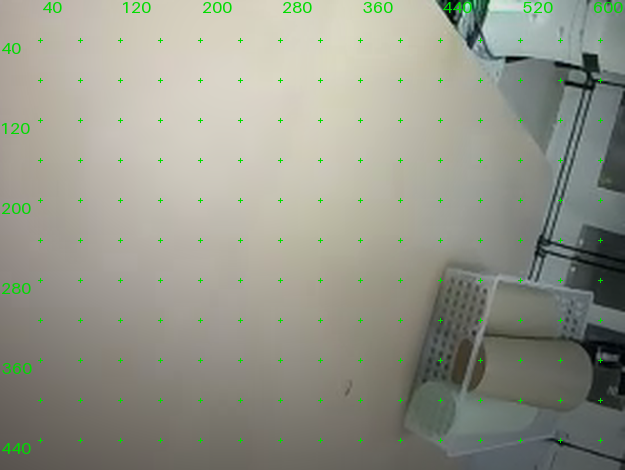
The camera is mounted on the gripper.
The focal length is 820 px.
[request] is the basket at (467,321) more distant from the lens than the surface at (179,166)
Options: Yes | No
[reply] Yes
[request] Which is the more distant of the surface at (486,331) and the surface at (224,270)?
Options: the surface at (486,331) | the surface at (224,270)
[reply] the surface at (486,331)
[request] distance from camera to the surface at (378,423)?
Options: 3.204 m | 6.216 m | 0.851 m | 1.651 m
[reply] 0.851 m
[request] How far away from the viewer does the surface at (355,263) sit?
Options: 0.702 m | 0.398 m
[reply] 0.702 m
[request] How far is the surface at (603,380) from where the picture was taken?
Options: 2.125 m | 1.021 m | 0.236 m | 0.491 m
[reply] 1.021 m
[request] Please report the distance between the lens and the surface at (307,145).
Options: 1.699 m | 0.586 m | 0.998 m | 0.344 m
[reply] 0.586 m
